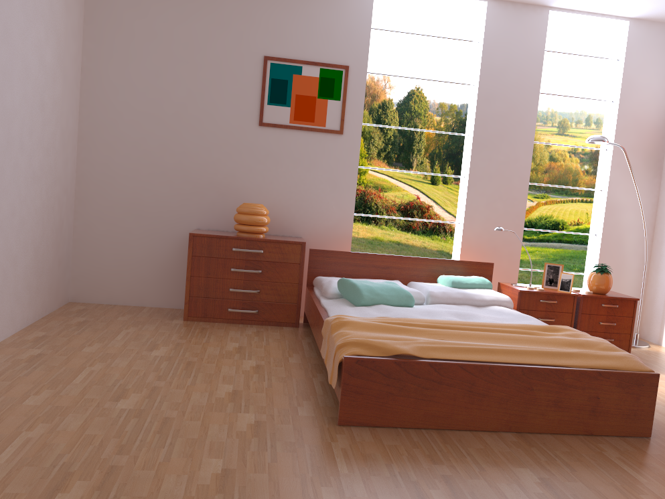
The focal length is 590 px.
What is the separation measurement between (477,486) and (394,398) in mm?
547

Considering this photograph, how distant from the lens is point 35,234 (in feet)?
12.0

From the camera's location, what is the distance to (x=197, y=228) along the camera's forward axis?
4512 mm

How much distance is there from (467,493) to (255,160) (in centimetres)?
312

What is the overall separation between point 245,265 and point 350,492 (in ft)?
8.04

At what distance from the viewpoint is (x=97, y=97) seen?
4.34 meters

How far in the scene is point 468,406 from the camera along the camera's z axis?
254 centimetres

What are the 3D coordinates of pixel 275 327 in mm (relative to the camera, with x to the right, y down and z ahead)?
(-403, 554, 4198)

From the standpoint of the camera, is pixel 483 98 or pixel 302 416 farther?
pixel 483 98

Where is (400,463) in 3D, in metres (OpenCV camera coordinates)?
(0.25, 0.78, 2.18)

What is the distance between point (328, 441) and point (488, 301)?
2.01 metres

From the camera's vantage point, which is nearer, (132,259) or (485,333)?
(485,333)

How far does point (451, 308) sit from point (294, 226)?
1434mm

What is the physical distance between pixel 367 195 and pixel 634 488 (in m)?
4.90

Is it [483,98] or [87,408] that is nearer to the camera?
[87,408]

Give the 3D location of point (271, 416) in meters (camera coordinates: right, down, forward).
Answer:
(-0.26, 0.71, 2.52)

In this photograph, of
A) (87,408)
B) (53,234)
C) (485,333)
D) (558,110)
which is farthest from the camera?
(558,110)

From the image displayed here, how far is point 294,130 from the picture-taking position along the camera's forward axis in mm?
4531

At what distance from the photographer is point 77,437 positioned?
2.15 m

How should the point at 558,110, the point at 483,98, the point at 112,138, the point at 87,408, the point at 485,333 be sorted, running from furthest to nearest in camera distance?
the point at 558,110 → the point at 483,98 → the point at 112,138 → the point at 485,333 → the point at 87,408

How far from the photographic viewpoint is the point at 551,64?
6626mm

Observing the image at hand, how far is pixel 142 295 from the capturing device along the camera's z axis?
451 cm

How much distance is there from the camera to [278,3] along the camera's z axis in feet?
14.5
